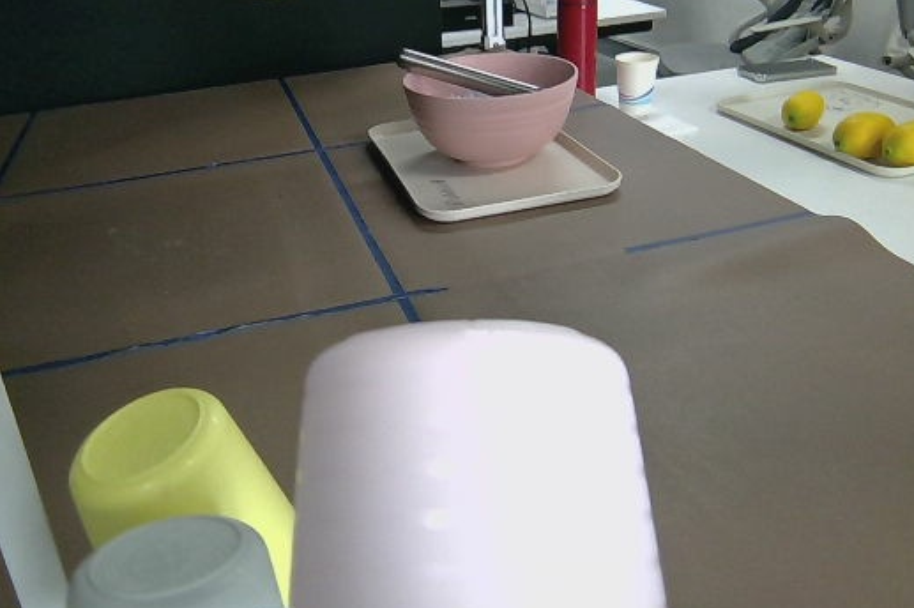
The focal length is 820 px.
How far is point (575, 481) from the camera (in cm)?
11.3
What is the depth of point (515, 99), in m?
0.839
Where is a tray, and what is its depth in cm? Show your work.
Location: (448, 190)
Opposite edges: (392, 168), (617, 187)
Span in pixels = √((617 − 392)² + (187 − 168)²) = 226 px
Physical span ≈ 25.8 cm
Distance = focal length × physical span / span in pixels = 820 × 25.8 / 226 = 93.6 cm
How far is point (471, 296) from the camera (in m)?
0.670
